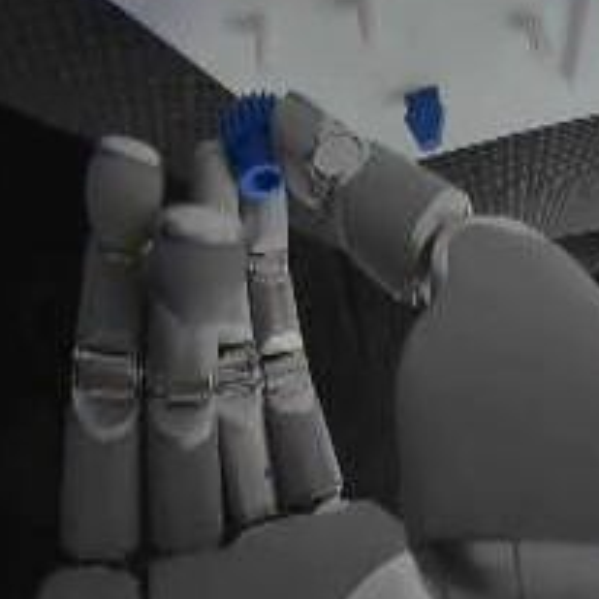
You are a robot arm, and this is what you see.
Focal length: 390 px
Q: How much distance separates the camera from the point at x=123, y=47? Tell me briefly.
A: That's 0.147 m.
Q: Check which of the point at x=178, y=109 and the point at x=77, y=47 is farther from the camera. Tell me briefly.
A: The point at x=178, y=109.
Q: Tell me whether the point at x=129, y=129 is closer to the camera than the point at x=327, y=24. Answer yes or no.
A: no
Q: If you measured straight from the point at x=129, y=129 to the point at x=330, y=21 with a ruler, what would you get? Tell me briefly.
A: Around 0.130 m.
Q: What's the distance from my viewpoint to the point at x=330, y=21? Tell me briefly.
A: Close to 0.141 m.
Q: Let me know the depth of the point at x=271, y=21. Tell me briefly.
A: The camera is 0.140 m from the point at x=271, y=21.
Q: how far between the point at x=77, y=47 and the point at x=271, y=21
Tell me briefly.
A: approx 0.085 m
